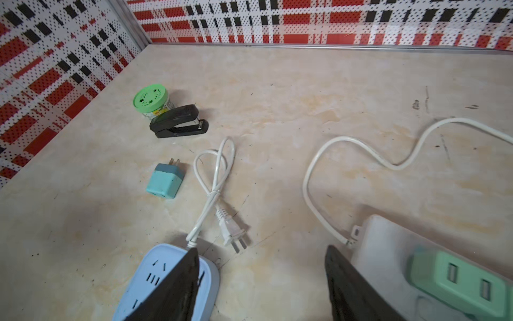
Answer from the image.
The range from the camera to the blue power strip at <144, 280> is 208 mm.
From the lens, the long white power strip at <380, 241> is about 190 mm away.
The estimated depth of the teal charger plug at <164, 181> from the camera is 278 mm.
Between the long white power strip at <380, 241> and the blue power strip at <144, 280>, the distance is 266 mm.
Width-wise, the teal charger plug at <164, 181> comes in at 47 mm.
